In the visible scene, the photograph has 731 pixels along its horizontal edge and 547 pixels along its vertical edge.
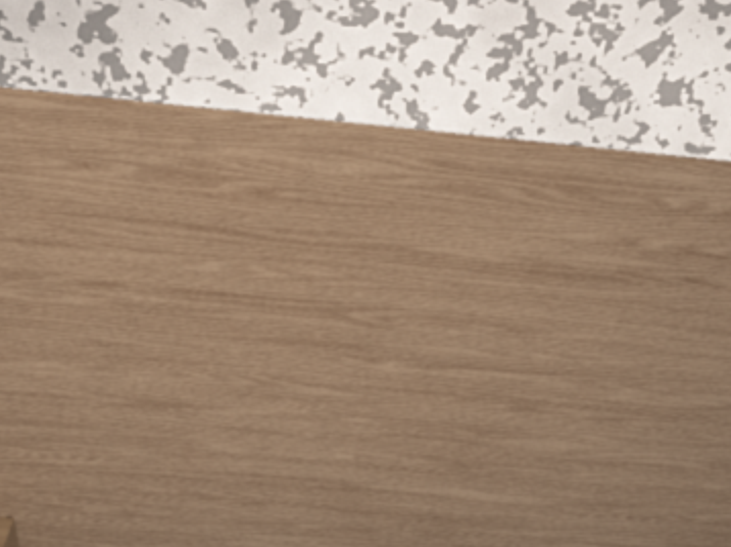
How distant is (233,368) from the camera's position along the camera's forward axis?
175.4cm

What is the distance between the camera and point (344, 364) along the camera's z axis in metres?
1.750

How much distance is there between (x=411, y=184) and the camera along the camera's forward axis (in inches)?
58.94

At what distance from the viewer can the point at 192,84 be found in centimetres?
38.5

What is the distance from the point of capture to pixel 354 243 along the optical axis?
157.1 centimetres

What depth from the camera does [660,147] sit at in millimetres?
407

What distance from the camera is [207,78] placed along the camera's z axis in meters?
0.384

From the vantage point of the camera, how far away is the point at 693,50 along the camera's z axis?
37.8 centimetres

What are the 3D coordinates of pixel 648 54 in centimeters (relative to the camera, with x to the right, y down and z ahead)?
(12.1, -9.4, 37.9)

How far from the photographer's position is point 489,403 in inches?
71.59
